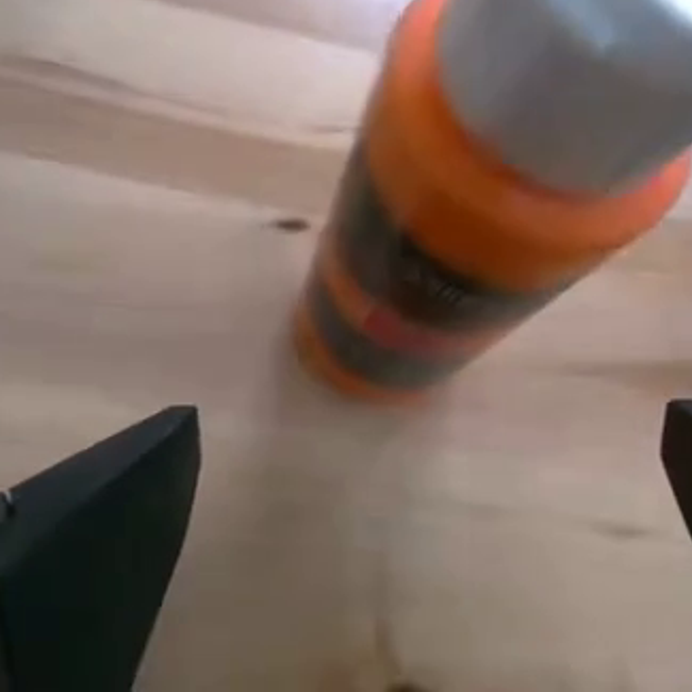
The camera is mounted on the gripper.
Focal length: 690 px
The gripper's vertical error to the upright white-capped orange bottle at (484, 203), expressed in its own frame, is 42 millimetres up.
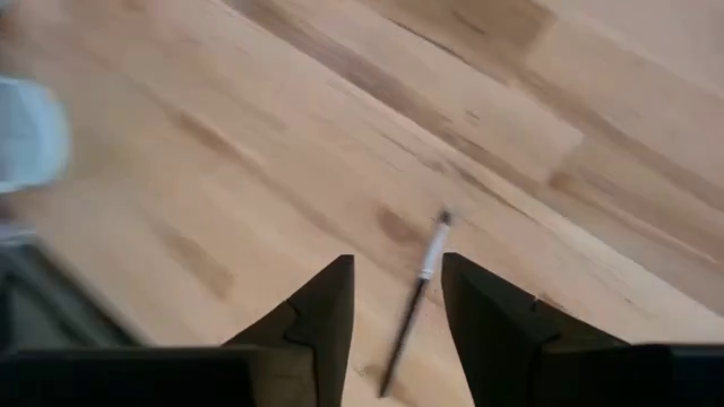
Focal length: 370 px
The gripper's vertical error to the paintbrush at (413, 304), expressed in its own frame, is 99 millimetres down.
